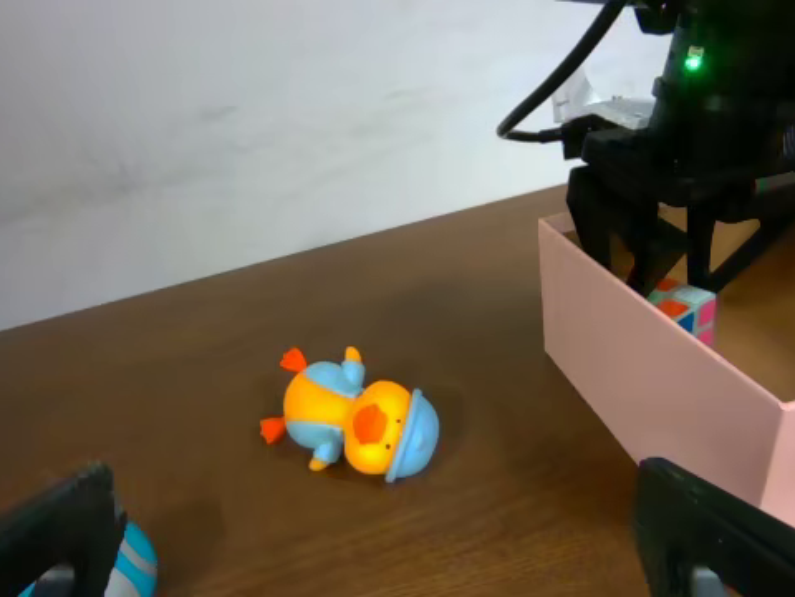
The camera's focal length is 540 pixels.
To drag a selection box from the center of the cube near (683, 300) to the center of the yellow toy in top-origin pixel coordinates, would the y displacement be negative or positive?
positive
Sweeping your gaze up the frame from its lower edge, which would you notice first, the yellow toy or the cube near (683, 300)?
the yellow toy
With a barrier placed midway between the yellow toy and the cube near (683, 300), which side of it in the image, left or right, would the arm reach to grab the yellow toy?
left
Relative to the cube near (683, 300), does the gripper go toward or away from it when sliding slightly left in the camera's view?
away from
